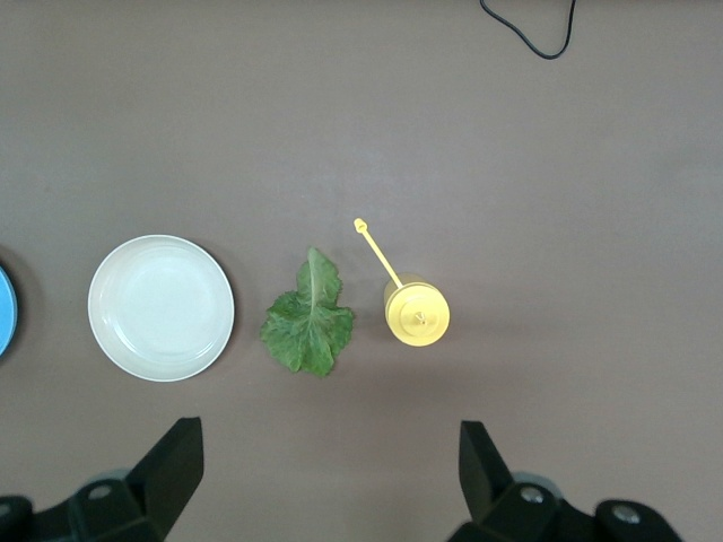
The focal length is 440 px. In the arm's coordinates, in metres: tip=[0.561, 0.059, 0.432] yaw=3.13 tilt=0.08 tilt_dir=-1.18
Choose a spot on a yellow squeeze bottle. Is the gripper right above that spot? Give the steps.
Yellow squeeze bottle: at (416, 313)
Going straight down, the gripper lands at: (363, 303)
Error right in the image ≈ 0.055 m
Error up in the image ≈ 0.009 m (measured parallel to the ground, though from here the point appears below the landing spot)
Image right, in the arm's axes = (cos(yaw), sin(yaw)) = (cos(3.13), sin(3.13)) = (-1.000, 0.012)
Image up, in the arm's axes = (-sin(yaw), cos(yaw)) = (-0.012, -1.000)
Move = error right × image right + error up × image up = 0.055 × (-1.000, 0.012) + 0.009 × (-0.012, -1.000) = (-0.055, -0.008) m
Goal = tip + move = (0.561, 0.059) + (-0.055, -0.008) = (0.506, 0.051) m
Length of the move = √((-0.055)² + (-0.008)²) = 0.056 m
Lined up (within 0.02 m)? 0.056 ≥ 0.02, so no
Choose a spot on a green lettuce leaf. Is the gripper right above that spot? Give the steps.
Green lettuce leaf: at (306, 323)
Going straight down, the gripper lands at: (363, 303)
Error right in the image ≈ -0.077 m
Error up in the image ≈ -0.024 m
Image right, in the arm's axes = (cos(yaw), sin(yaw)) = (cos(3.13), sin(3.13)) = (-1.000, 0.012)
Image up, in the arm's axes = (-sin(yaw), cos(yaw)) = (-0.012, -1.000)
Move = error right × image right + error up × image up = -0.077 × (-1.000, 0.012) + (-0.024) × (-0.012, -1.000) = (0.077, 0.023) m
Goal = tip + move = (0.561, 0.059) + (0.077, 0.023) = (0.638, 0.082) m
Length of the move = √(0.077² + 0.023²) = 0.080 m
Lined up (within 0.02 m)? 0.080 ≥ 0.02, so no
